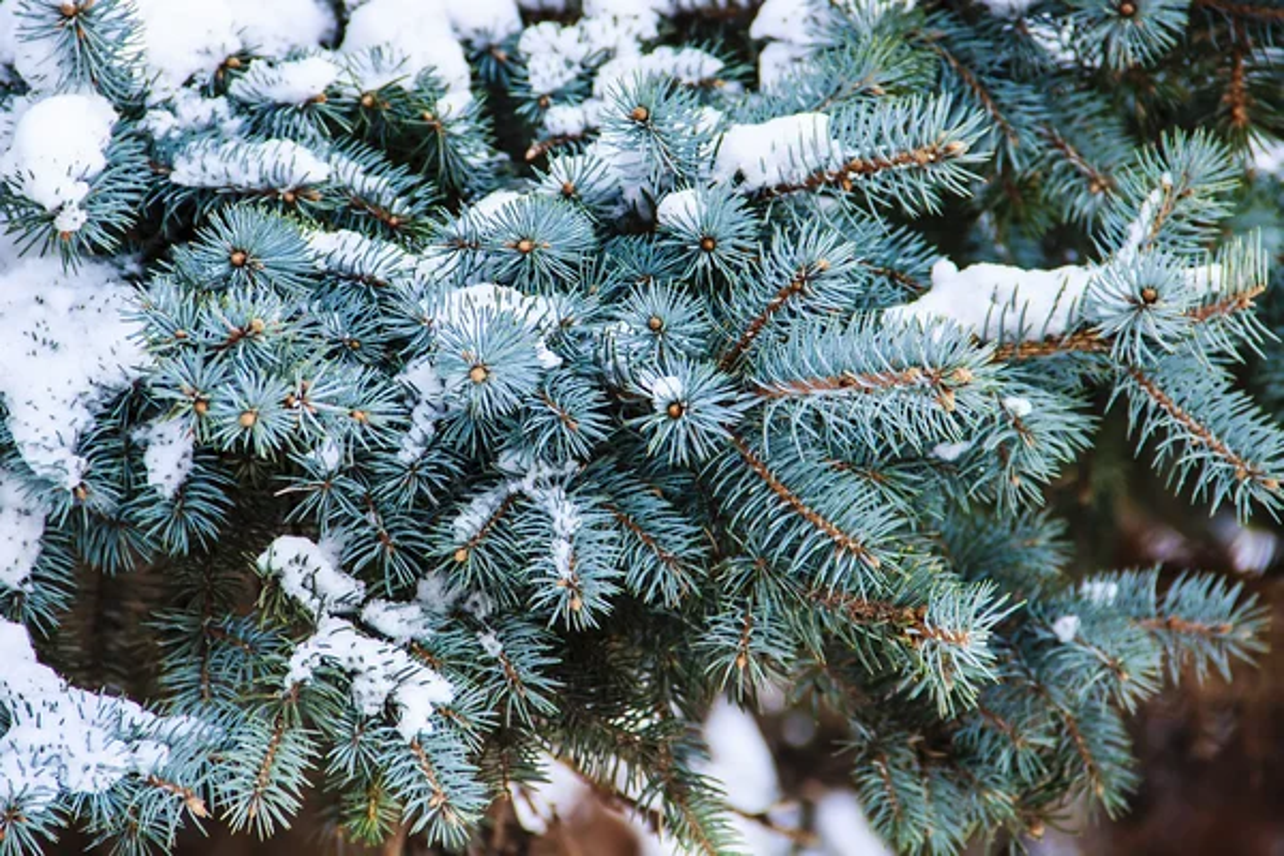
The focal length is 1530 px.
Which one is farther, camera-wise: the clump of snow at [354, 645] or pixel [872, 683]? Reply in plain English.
Of the clump of snow at [354, 645] and pixel [872, 683], the one with the larger depth is pixel [872, 683].
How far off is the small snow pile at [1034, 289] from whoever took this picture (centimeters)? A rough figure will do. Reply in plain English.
From the lens, the small snow pile at [1034, 289] is about 61 cm away.
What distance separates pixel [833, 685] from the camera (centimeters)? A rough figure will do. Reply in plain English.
The camera depth at pixel [833, 685] is 72 cm.
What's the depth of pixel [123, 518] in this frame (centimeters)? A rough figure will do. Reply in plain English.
From the lens, pixel [123, 518] is about 63 cm away.
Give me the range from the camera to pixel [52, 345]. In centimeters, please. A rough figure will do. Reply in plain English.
The estimated depth of pixel [52, 345] from the camera is 61 cm.
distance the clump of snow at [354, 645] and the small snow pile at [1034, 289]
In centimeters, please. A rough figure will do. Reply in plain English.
The real-world distance between the clump of snow at [354, 645] and the small snow pile at [1034, 289] is approximately 30 cm.
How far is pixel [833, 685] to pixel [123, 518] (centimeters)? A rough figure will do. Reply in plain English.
Measured point to point, pixel [833, 685] and pixel [123, 518] are 33 cm apart.
